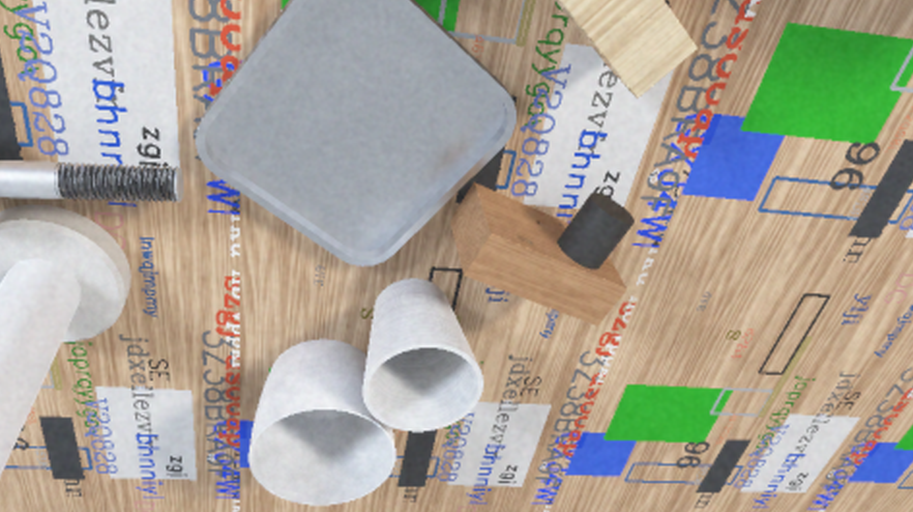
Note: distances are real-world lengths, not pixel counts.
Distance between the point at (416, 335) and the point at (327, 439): 6 inches
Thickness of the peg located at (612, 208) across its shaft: 1 inch
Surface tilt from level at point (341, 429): 79°
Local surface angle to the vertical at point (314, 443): 9°
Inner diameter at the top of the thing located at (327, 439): 4 inches
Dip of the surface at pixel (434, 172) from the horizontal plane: 0°
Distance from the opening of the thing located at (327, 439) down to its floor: 3 inches
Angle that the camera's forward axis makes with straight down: 35°
